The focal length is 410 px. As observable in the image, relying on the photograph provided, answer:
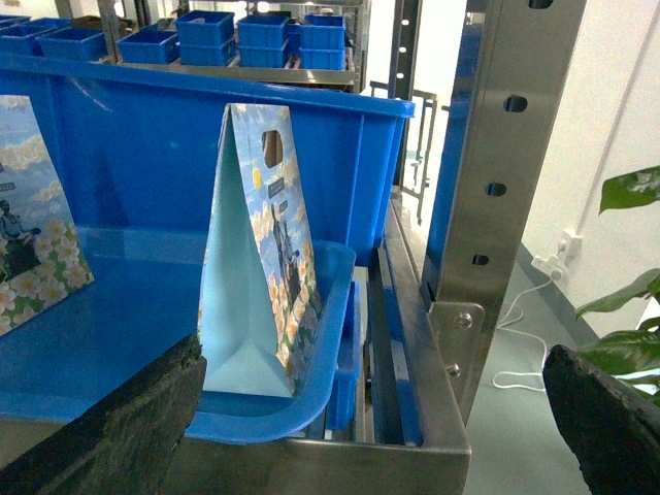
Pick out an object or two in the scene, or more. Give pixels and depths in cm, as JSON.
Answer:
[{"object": "steel post", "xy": [506, 156], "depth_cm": 24.1}]

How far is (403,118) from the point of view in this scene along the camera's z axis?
0.37m

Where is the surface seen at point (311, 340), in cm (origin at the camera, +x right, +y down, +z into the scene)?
(-1.8, 5.9, 28.2)

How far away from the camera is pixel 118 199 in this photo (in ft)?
1.36

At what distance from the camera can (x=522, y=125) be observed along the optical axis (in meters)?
0.23

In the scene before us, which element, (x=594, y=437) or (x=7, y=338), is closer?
(x=594, y=437)

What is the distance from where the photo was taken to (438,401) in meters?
0.22

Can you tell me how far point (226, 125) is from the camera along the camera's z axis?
185 millimetres

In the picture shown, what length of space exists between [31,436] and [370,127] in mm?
326

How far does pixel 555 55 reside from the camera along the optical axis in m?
0.21

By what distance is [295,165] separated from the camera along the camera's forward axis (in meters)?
0.29

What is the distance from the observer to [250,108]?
20.7 cm

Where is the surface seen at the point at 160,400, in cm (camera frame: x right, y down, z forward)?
(-3.4, 2.8, 7.8)

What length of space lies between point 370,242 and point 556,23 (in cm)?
25.7

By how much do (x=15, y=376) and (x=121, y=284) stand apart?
12.2cm

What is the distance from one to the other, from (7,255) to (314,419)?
257 millimetres

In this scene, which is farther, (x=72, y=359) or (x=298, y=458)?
(x=72, y=359)

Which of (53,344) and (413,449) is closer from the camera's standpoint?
(413,449)
